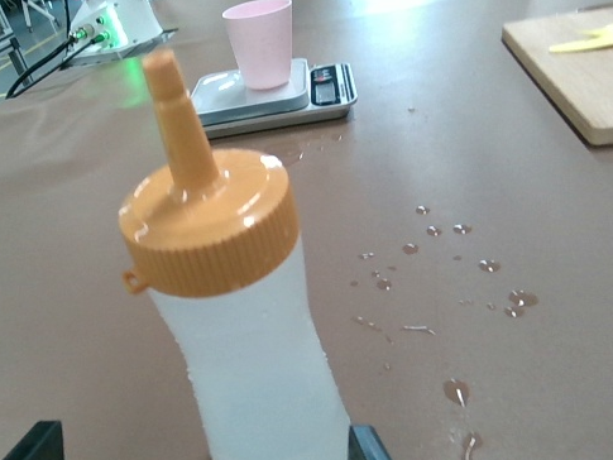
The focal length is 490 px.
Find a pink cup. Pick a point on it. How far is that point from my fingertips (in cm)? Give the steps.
Where the fingertips would meet: pixel (209, 435), depth ≈ 16.4 cm
Pink cup: pixel (259, 24), depth ≈ 51.6 cm
Ahead = object depth − fingertip depth = 51.6 − 16.4 = 35.2 cm
Right of the fingertips ≈ 3.0 cm
Down from the fingertips ≈ -30.6 cm
Straight-line distance = √(ahead² + right² + down²) = √(35.2² + 3.0² + (-30.6)²) = 46.7 cm
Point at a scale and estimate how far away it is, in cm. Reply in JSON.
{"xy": [319, 94], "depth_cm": 57.2}
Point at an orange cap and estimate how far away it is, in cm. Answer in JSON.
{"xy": [209, 224], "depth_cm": 12.9}
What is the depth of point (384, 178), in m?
0.434
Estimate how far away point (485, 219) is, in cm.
36.1
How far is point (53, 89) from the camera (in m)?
0.941
